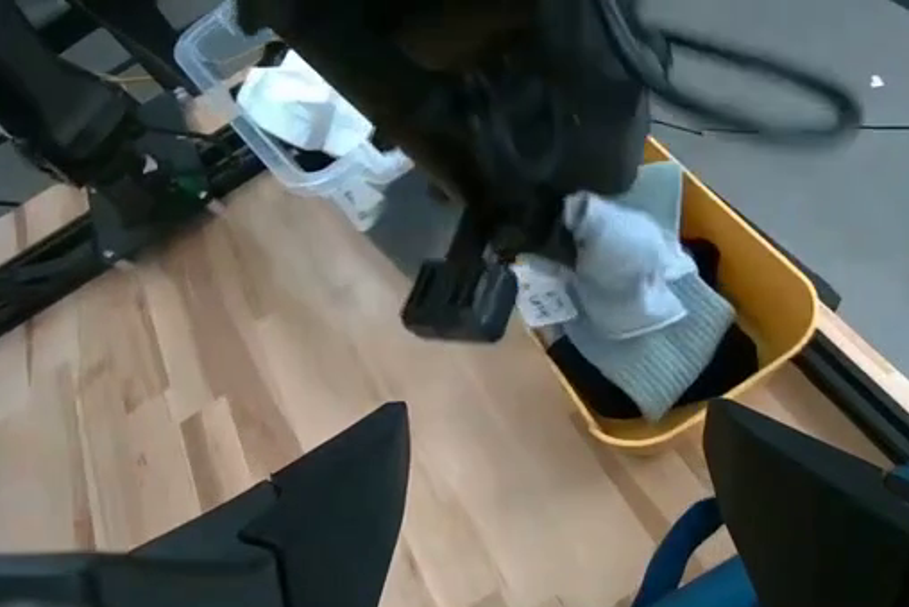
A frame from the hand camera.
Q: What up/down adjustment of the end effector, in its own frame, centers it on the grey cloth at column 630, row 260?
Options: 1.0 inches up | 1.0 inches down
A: 1.0 inches down
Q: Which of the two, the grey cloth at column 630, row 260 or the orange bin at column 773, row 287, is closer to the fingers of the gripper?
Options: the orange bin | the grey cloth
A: the grey cloth
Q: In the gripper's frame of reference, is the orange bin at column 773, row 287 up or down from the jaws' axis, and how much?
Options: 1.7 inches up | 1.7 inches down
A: 1.7 inches down
